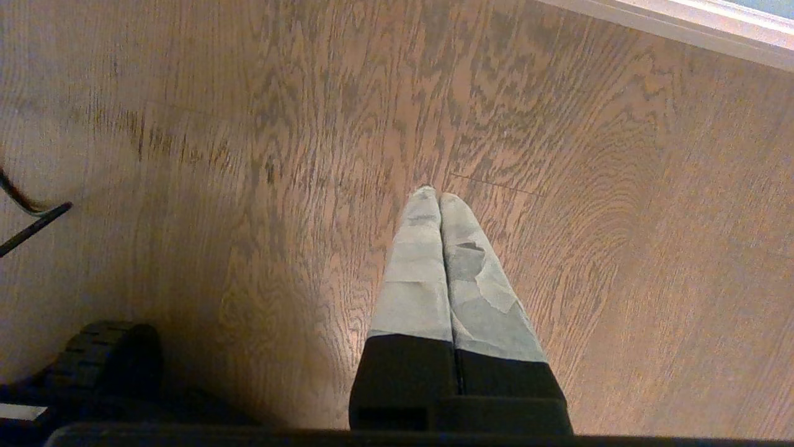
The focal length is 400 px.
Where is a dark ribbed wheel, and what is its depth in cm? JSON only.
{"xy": [108, 364], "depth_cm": 43.0}
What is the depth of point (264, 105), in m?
0.469
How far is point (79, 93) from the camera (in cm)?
46.5
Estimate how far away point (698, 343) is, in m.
0.563
